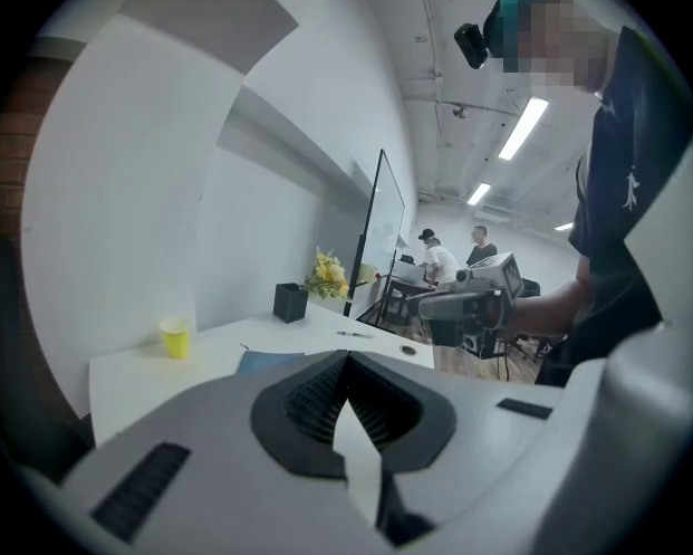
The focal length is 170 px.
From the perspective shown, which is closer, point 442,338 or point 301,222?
point 442,338

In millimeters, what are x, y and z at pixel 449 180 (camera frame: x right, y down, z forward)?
(2762, -2592, 3686)

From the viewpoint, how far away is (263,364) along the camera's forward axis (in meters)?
0.34

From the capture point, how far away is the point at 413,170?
319.5cm

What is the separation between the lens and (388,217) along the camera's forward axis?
143.2 centimetres

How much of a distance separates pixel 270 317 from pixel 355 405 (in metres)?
0.56

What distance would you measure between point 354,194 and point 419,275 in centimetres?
172.2

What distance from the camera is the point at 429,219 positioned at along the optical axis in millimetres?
5024

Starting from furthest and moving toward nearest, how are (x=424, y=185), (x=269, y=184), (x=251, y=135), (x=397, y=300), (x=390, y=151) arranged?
(x=424, y=185) → (x=397, y=300) → (x=390, y=151) → (x=269, y=184) → (x=251, y=135)

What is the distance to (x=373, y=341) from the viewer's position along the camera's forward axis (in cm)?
58.0

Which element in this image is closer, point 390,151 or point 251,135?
point 251,135

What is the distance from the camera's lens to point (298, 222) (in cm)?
88.0

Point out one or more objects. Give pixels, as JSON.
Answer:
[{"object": "notebook", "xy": [270, 361]}]

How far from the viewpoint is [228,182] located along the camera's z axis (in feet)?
1.57

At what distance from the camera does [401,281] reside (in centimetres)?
246.6

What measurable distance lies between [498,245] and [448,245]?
171.5cm

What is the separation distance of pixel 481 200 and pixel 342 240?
532.6 centimetres

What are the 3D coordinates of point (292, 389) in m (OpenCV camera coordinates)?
(-0.022, 0.046, 0.060)
